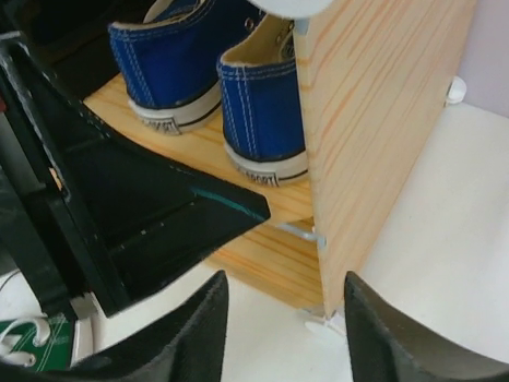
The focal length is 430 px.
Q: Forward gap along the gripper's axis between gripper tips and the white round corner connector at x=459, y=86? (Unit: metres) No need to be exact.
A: 0.34 metres.
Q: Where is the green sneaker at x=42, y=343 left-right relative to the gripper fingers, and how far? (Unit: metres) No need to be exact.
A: Left: 0.20 metres.
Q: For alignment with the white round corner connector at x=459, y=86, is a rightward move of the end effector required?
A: Yes.
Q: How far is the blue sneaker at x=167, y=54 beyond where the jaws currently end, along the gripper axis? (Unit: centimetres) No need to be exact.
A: 16 centimetres.
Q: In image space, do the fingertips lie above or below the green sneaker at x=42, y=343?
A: Above.
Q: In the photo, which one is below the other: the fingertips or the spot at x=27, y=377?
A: The spot at x=27, y=377.
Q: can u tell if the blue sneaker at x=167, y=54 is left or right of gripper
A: Left.
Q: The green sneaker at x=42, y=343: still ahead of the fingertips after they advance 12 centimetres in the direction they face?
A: No.
